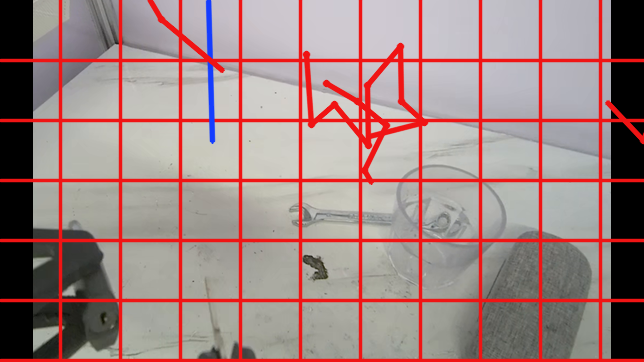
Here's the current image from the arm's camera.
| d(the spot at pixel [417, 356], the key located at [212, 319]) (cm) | 18.3 |
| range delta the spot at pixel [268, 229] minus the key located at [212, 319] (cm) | 8.7 |
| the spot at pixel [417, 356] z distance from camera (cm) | 36.5 |
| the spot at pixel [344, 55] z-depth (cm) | 57.2 |
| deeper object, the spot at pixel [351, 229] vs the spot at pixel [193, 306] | spot at pixel [351, 229] |
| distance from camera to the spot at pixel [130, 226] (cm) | 40.6 |
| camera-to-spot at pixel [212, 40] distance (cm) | 62.6 |
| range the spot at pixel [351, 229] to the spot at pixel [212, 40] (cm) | 41.0 |
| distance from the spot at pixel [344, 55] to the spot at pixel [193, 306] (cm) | 39.8 |
